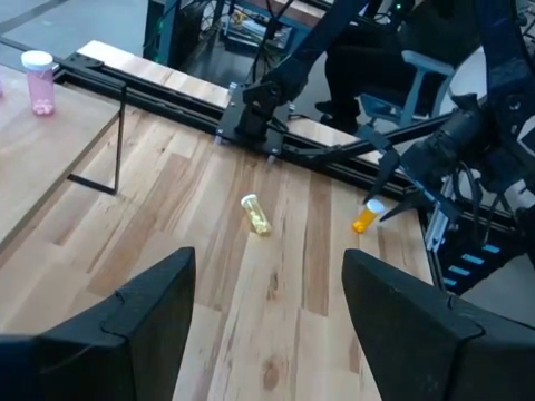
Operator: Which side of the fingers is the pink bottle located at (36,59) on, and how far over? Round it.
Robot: 0.21m to the left
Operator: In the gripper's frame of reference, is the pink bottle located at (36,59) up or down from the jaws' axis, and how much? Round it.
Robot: 0.07m up
